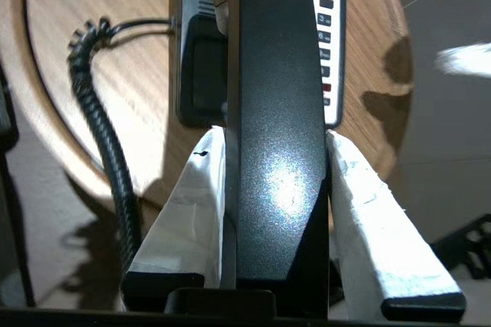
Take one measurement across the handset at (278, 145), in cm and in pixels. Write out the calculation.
Real size ≈ 3.7 cm
Edges: (225, 147), (324, 145)
Size in pixels = sqrt((324 - 225)^2 + (147 - 145)^2) = 99 px
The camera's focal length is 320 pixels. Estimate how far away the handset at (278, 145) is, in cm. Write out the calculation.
Depth = focal length * real size / size in pixels = 320 * 3.7 / 99 = 12.0 cm
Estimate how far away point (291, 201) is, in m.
0.111
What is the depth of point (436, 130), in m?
1.014
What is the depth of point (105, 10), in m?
0.251
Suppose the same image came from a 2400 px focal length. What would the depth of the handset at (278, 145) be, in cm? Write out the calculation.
Depth = focal length * real size / size in pixels = 2400 * 3.7 / 99 = 89.7 cm
